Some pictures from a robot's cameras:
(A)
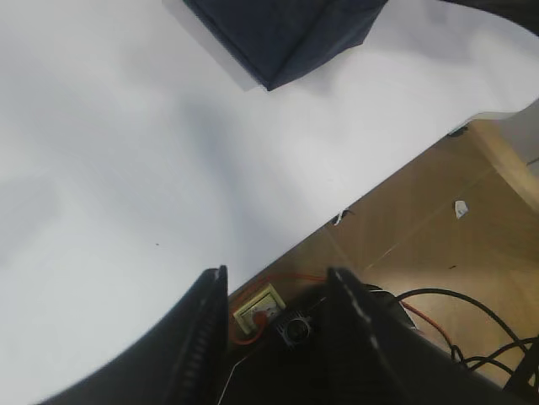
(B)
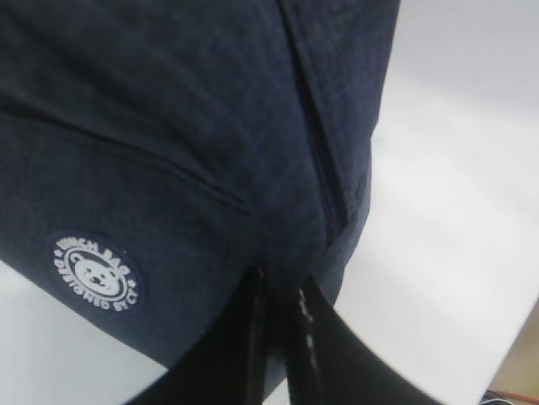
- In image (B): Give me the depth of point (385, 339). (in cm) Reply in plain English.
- From the lens, point (385, 339) is about 20.6 centimeters away.
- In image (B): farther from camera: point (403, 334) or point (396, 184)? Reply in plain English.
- Of point (403, 334) and point (396, 184), the one with the larger depth is point (396, 184).
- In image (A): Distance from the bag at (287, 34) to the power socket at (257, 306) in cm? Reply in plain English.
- A straight line from the power socket at (257, 306) to the bag at (287, 34) would be 84.1 centimeters long.
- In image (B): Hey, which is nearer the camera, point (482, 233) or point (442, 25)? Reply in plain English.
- Between point (482, 233) and point (442, 25), the one that comes first in depth is point (482, 233).
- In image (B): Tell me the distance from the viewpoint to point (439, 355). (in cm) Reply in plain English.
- The camera is separated from point (439, 355) by 20.4 centimeters.
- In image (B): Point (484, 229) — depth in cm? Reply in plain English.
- The camera depth at point (484, 229) is 23.3 centimeters.
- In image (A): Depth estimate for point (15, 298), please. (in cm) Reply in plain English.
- The camera depth at point (15, 298) is 26.8 centimeters.
